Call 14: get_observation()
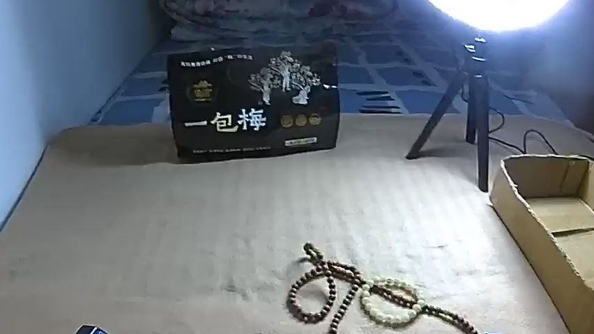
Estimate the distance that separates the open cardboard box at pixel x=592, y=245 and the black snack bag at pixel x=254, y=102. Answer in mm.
Around 491 mm

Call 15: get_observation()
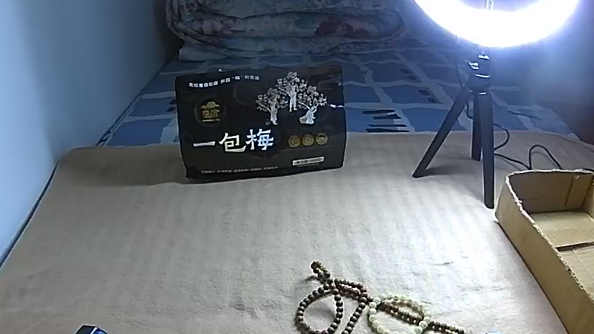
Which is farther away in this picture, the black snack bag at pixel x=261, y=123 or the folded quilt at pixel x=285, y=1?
The folded quilt

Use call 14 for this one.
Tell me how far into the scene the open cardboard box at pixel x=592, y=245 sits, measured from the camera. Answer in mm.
Around 436 mm

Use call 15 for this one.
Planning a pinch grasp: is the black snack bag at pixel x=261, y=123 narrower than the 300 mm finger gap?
Yes

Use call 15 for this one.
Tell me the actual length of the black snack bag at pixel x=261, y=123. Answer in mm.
Around 240 mm

